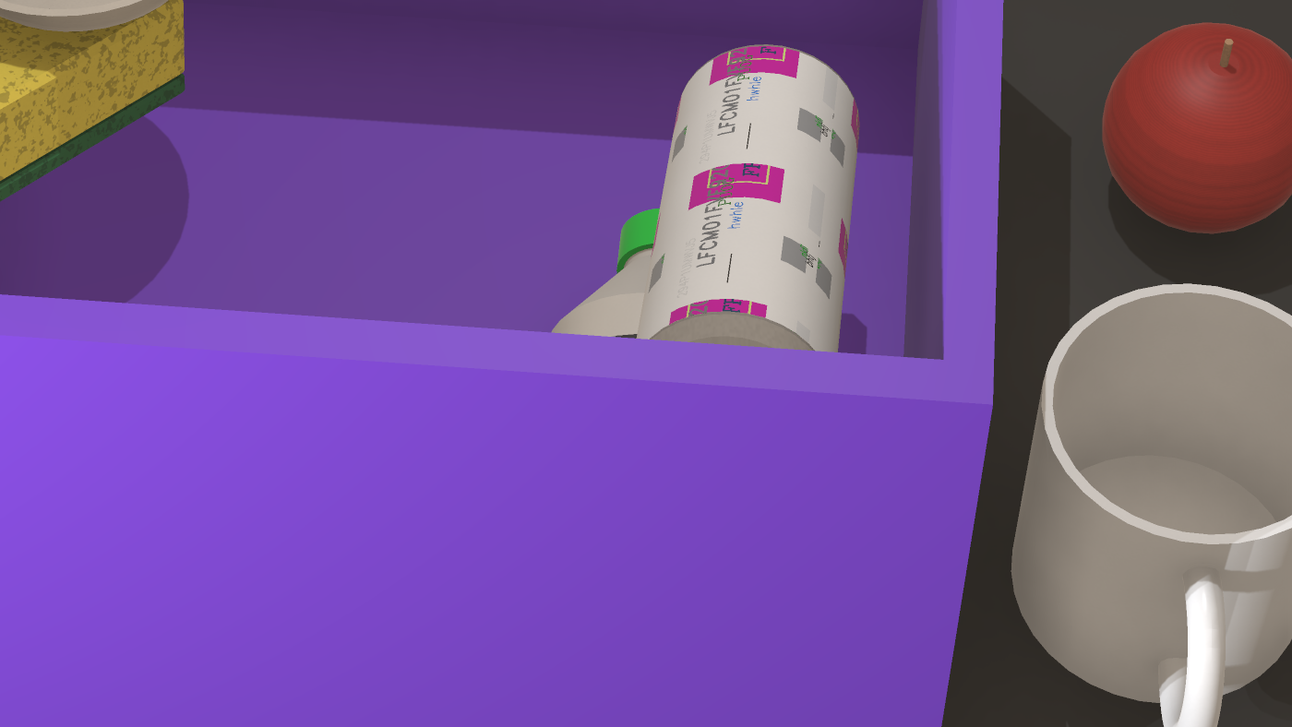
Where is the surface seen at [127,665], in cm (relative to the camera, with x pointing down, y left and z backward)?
(7.7, 13.2, -79.0)

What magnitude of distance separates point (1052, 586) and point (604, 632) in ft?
0.519

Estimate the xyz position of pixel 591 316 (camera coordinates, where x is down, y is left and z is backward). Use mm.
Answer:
(-13, 15, -871)

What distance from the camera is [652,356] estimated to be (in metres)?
0.670

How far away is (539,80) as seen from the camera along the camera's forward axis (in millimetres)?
999

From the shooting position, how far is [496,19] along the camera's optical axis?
101.2 centimetres

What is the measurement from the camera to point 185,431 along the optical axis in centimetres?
69.8

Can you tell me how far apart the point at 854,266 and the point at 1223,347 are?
135 mm

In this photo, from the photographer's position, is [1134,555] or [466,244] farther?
[466,244]

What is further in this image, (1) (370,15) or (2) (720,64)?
(1) (370,15)

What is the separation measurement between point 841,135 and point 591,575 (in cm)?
18.9

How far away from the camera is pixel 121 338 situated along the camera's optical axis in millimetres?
673

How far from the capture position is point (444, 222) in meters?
0.966

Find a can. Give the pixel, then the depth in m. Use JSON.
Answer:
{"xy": [756, 205], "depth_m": 0.822}

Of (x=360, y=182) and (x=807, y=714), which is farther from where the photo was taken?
(x=360, y=182)

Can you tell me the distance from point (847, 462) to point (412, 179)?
323 millimetres

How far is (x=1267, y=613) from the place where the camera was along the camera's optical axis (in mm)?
841

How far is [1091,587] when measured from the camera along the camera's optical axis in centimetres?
83.8
